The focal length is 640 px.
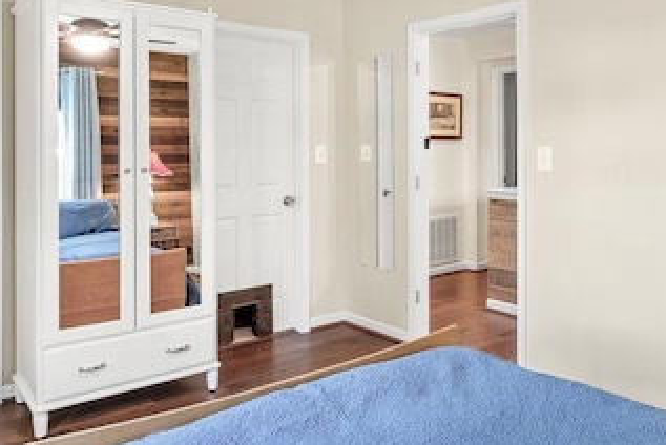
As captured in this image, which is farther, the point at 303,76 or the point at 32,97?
the point at 303,76

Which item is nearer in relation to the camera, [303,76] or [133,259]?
[133,259]

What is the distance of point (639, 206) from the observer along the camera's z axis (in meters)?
2.75

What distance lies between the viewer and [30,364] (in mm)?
3261

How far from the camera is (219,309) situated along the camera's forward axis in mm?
4270

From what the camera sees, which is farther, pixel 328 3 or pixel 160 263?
pixel 328 3

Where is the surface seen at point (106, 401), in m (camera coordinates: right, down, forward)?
(-1.13, 0.91, 3.44)

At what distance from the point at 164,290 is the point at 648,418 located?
8.22 feet

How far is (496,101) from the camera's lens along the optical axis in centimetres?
623

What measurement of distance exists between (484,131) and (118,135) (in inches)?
163

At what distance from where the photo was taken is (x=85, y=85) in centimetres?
313

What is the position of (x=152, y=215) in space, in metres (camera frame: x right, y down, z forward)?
(-0.88, -0.04, 3.33)

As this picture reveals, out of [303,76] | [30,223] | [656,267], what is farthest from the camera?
[303,76]

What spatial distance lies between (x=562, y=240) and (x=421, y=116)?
1385 mm

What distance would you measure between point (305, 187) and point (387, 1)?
4.53 feet

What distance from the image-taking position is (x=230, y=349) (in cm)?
425

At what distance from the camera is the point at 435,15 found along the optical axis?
381cm

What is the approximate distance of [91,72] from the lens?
3139mm

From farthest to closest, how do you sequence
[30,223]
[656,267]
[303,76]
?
[303,76], [30,223], [656,267]

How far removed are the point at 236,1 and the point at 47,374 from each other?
8.05 feet

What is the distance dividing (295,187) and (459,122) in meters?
2.53

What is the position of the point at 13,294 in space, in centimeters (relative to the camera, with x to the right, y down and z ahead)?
(-161, 37, 354)

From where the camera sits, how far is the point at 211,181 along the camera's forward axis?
3528mm
